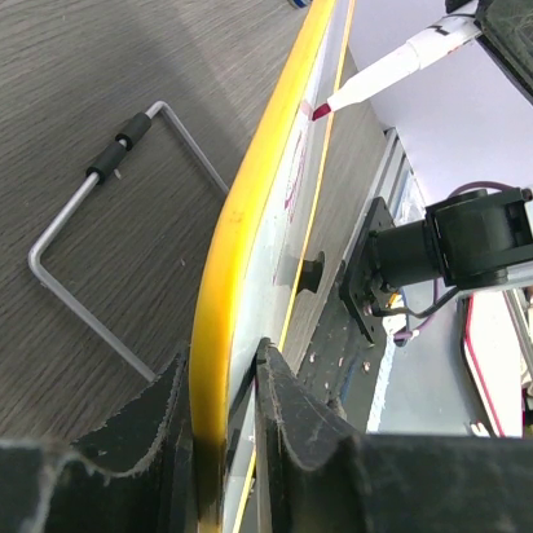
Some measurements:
my fingertips and the marker: how far apart (mm)?
approximately 118 millimeters
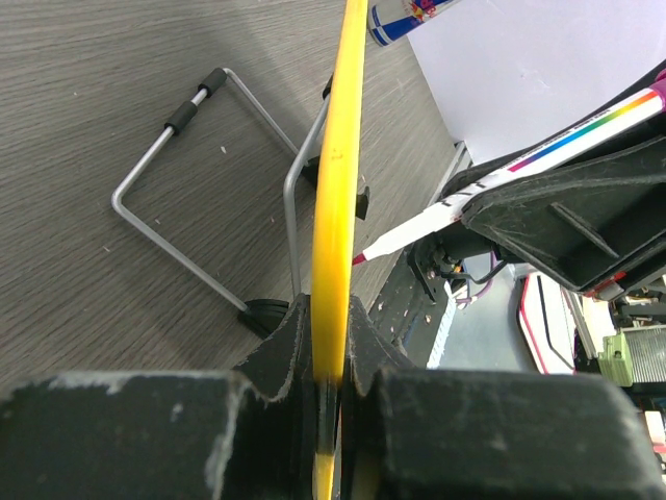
my fingertips and the marker @ (646, 103): how far apart (mm)?
approximately 137 millimeters
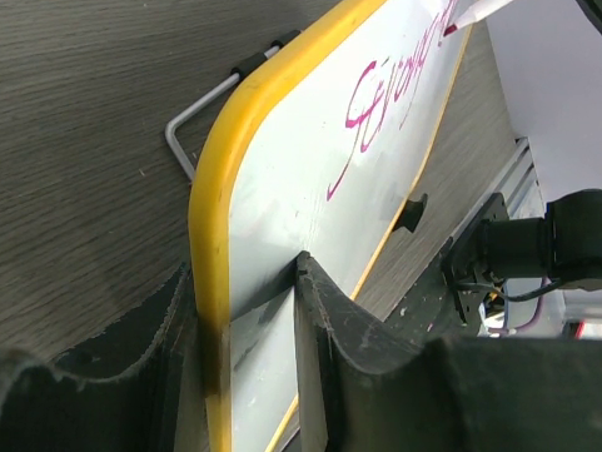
my fingertips and the whiteboard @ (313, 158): how far apart (mm)?
approximately 45 millimeters
